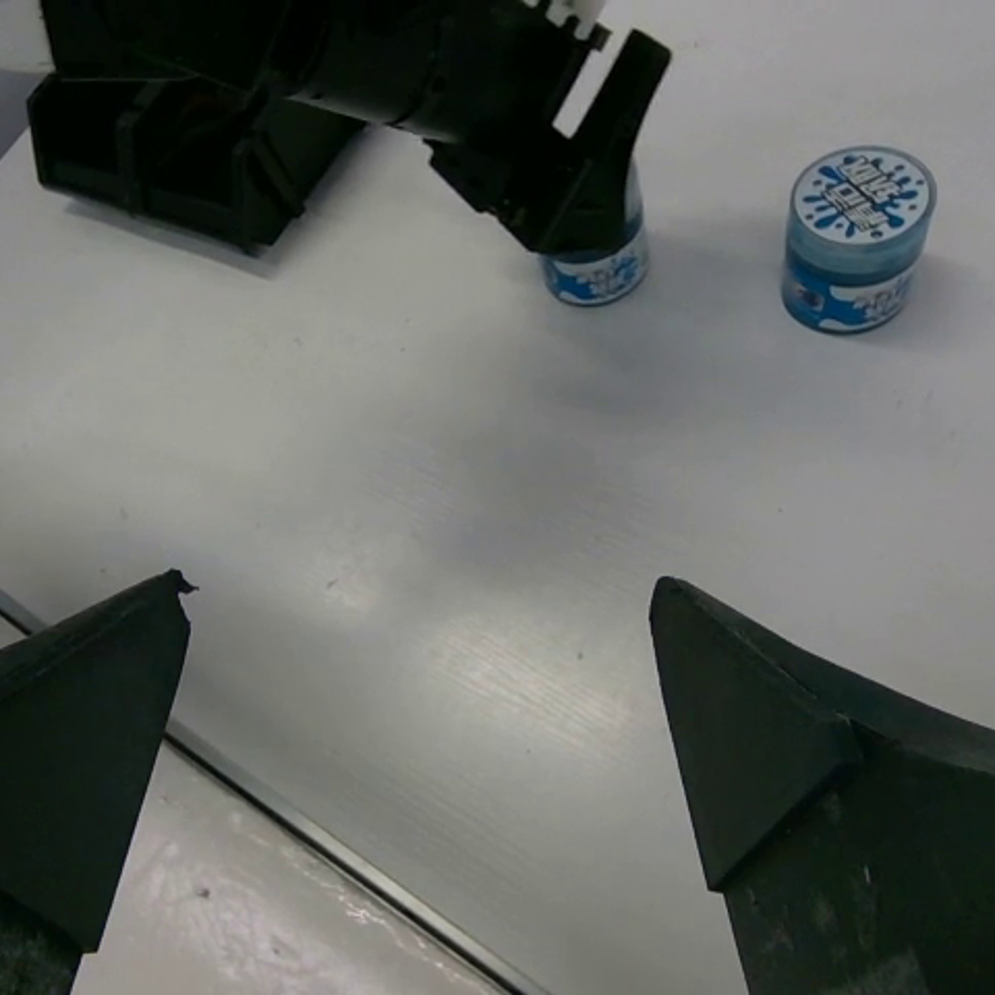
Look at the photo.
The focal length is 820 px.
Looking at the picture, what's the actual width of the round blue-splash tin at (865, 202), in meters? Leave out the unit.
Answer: 0.064
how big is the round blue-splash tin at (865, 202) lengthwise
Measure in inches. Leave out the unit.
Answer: 3.6
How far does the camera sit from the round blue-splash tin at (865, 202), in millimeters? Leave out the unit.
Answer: 381
